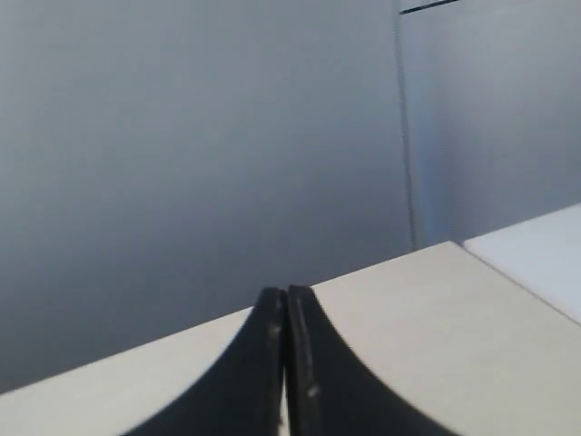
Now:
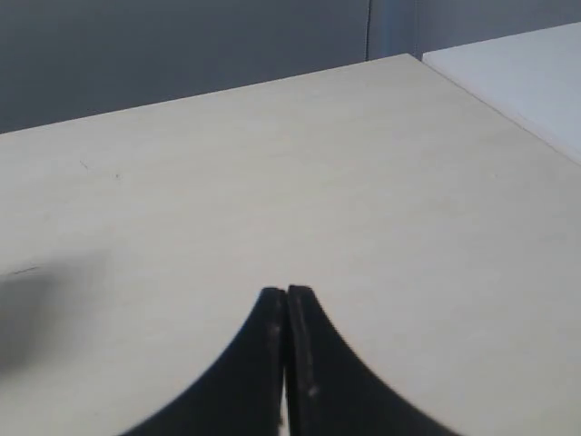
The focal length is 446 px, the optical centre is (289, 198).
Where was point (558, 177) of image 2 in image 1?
out of view
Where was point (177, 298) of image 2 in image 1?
out of view
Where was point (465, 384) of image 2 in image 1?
out of view
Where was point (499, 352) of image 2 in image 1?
out of view
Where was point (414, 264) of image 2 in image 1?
out of view
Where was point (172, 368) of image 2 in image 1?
out of view
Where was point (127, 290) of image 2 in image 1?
out of view
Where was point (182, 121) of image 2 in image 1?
hidden
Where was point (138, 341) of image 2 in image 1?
out of view
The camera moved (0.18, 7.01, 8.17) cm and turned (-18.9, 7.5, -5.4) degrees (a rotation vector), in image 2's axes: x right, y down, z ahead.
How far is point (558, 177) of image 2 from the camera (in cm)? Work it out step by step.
In image 1: out of view, so can't triangulate
Estimated depth ≈ 41.6 cm
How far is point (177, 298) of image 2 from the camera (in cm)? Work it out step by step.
In image 1: out of view, so can't triangulate
Estimated depth ≈ 34.9 cm
